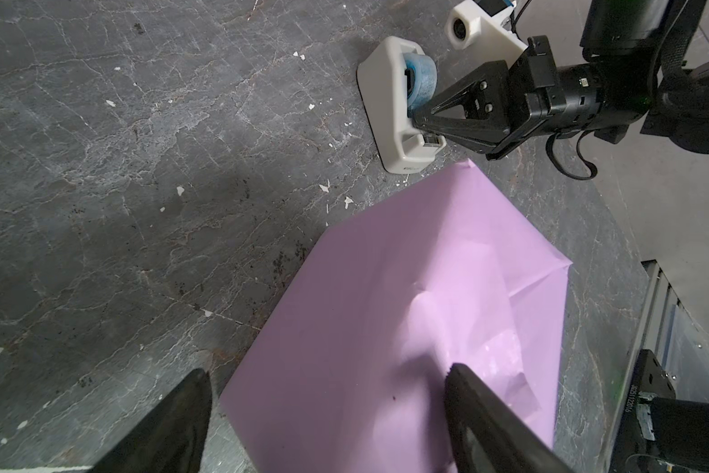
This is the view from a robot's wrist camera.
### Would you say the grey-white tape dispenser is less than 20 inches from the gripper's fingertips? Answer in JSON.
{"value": true}

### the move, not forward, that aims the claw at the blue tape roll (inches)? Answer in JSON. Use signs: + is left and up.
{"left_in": -3.5, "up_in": 2.7}

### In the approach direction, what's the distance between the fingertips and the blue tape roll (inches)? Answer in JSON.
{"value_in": 9.3}

